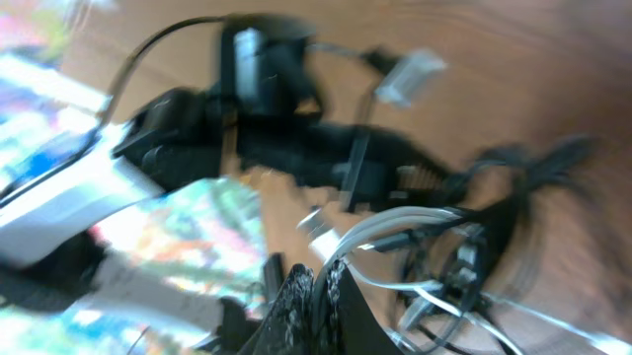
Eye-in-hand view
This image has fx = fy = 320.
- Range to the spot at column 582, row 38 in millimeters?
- 361 mm.
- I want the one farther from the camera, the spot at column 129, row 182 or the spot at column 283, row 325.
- The spot at column 129, row 182.
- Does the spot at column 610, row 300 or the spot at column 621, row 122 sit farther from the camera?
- The spot at column 621, row 122.
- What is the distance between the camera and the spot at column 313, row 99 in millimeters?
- 251 mm.
